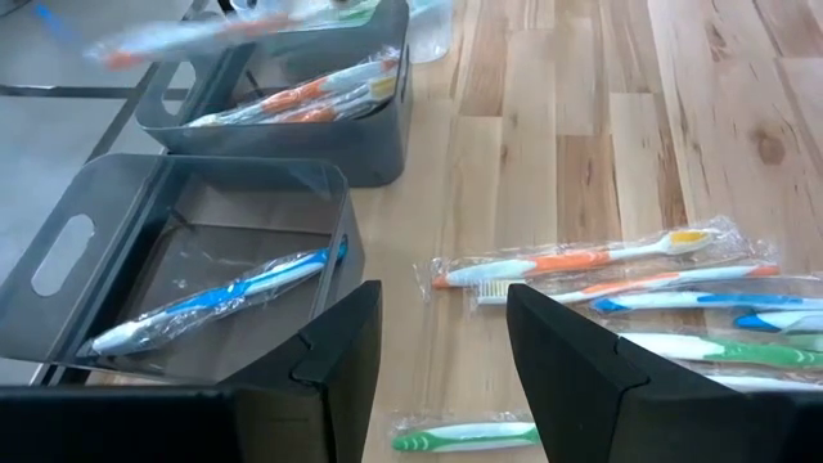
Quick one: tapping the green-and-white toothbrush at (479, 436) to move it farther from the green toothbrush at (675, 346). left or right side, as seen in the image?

right

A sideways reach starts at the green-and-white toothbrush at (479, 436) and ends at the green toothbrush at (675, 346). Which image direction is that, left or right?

right

